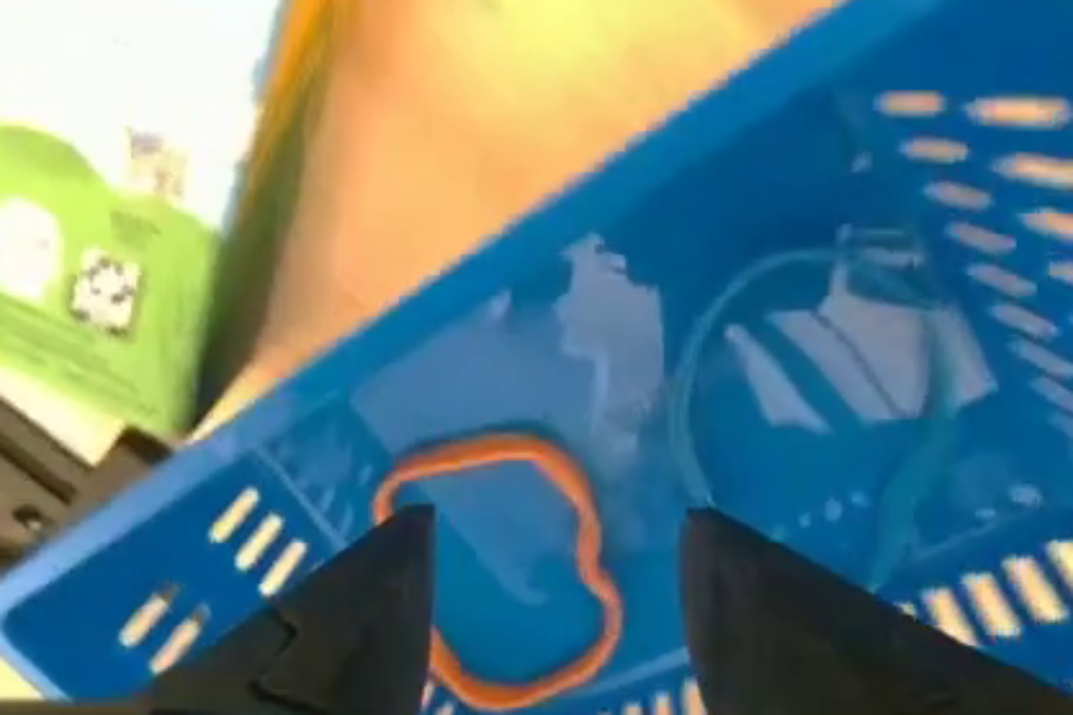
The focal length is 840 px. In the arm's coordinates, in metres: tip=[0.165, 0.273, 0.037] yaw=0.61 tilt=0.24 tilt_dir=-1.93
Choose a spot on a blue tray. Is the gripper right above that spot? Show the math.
Blue tray: pixel (876, 322)
Where the gripper would land: (606, 380)
Offset right in the image ≈ 0.043 m
Offset up in the image ≈ 0.015 m
Image right, in the arm's axes = (cos(yaw), sin(yaw)) = (cos(0.61), sin(0.61)) = (0.820, 0.573)
Image up, in the arm's axes = (-sin(yaw), cos(yaw)) = (-0.573, 0.820)
Move = offset right × image right + offset up × image up = 0.043 × (0.820, 0.573) + 0.015 × (-0.573, 0.820) = (0.027, 0.037) m
Target = tip + move = (0.165, 0.273) + (0.027, 0.037) = (0.192, 0.310) m
Length of the move = √(0.027² + 0.037²) = 0.046 m
Lined up (within 0.02 m)? 0.046 ≥ 0.02, so no
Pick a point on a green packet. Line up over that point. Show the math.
Green packet: pixel (19, 68)
Where the gripper would land: (606, 380)
Offset right in the image ≈ -0.081 m
Offset up in the image ≈ 0.055 m
Image right, in the arm's axes = (cos(yaw), sin(yaw)) = (cos(0.61), sin(0.61)) = (0.820, 0.573)
Image up, in the arm's axes = (-sin(yaw), cos(yaw)) = (-0.573, 0.820)
Move = offset right × image right + offset up × image up = -0.081 × (0.820, 0.573) + 0.055 × (-0.573, 0.820) = (-0.098, -0.001) m
Target = tip + move = (0.165, 0.273) + (-0.098, -0.001) = (0.067, 0.272) m
Length of the move = √((-0.098)² + (-0.001)²) = 0.098 m
Lined up to begin with (within 0.02 m)? 0.098 ≥ 0.02, so no
